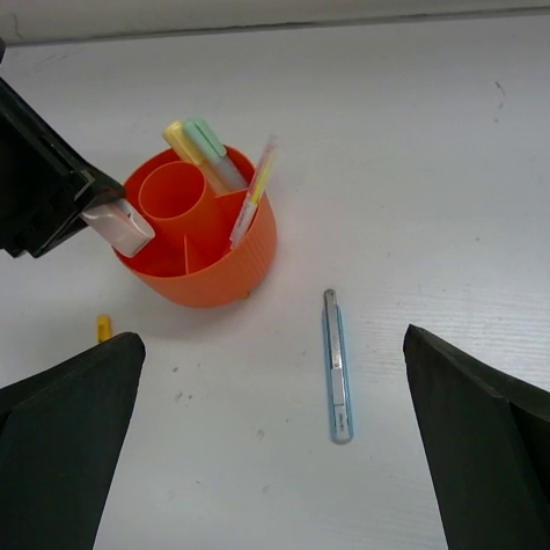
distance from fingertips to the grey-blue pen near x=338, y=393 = 26.9 cm
